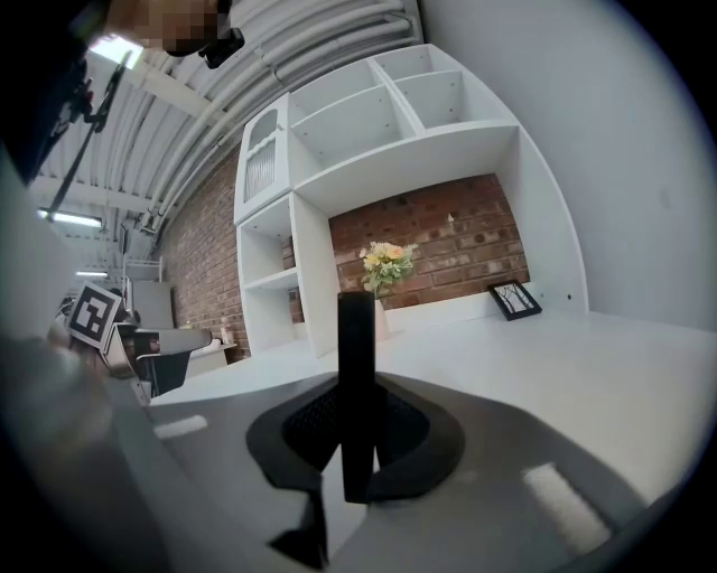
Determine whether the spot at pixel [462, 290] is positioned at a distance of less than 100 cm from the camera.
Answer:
yes
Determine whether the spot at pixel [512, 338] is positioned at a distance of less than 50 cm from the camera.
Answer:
yes
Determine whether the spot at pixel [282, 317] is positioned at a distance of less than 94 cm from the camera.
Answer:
yes
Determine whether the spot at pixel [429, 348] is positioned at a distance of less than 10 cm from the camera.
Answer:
no
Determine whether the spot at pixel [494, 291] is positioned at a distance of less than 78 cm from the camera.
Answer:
yes
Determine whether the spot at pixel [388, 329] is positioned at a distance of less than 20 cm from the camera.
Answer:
no
